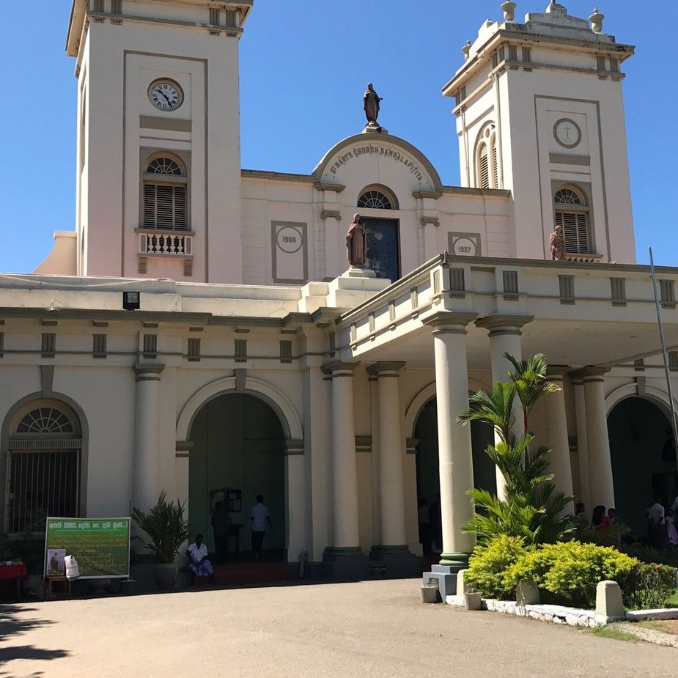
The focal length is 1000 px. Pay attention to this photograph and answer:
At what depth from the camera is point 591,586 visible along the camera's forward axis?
13.6m

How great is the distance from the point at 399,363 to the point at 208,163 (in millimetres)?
9286

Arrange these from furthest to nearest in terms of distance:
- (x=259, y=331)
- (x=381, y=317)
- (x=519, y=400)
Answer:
(x=259, y=331) → (x=381, y=317) → (x=519, y=400)

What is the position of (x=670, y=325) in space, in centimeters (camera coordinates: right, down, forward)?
(621, -25, 1871)

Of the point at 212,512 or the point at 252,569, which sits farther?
the point at 212,512

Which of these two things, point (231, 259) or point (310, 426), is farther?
point (231, 259)

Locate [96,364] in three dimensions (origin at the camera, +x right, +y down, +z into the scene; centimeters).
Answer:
(-520, 55, 2162)

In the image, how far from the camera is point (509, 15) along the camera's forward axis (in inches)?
1236

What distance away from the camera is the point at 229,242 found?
1071 inches

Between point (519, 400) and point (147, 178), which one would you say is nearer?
point (519, 400)

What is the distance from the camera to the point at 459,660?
1049 cm

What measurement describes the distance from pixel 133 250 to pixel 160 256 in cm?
74

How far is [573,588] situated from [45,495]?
12084mm

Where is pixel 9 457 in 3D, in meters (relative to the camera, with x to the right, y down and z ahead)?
(-6.83, 2.46, 21.04)

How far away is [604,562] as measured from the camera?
1375 cm

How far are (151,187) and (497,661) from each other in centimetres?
1998

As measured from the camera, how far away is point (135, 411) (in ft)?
71.0

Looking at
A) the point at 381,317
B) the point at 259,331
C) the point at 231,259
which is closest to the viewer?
the point at 381,317

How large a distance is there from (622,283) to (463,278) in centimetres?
339

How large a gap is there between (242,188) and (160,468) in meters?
9.49

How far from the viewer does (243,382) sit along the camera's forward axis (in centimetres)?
2286

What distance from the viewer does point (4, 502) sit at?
67.9 ft

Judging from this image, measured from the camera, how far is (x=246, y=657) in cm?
1109
